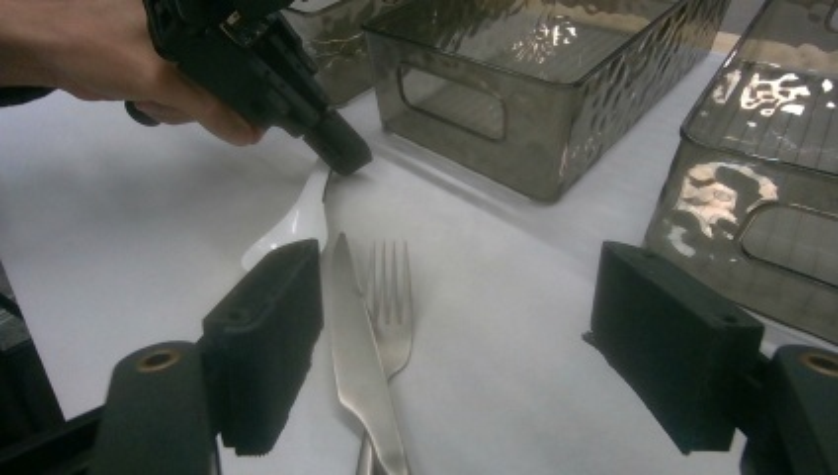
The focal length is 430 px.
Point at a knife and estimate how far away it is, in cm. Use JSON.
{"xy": [358, 373], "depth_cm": 18.2}
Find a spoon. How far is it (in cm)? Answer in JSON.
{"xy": [301, 226], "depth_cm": 25.1}
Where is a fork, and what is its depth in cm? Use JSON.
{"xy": [388, 293], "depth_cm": 22.1}
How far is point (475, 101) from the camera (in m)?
0.249
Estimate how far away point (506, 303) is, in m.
0.211
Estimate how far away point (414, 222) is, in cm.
25.6
